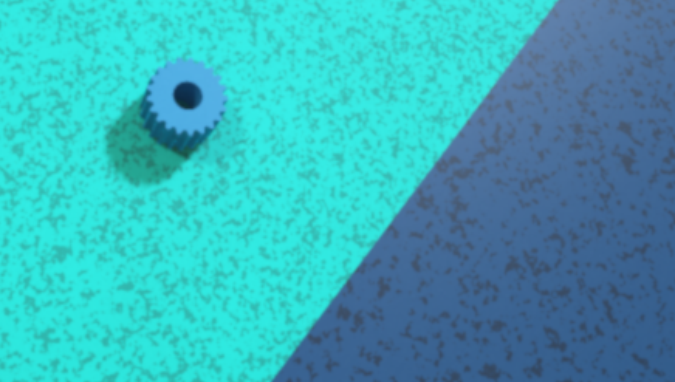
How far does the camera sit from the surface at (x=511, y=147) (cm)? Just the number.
31.9
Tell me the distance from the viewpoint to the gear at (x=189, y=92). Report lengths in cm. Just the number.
26.4
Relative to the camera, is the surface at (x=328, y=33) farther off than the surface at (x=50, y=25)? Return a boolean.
True
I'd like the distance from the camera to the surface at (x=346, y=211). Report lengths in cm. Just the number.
28.7
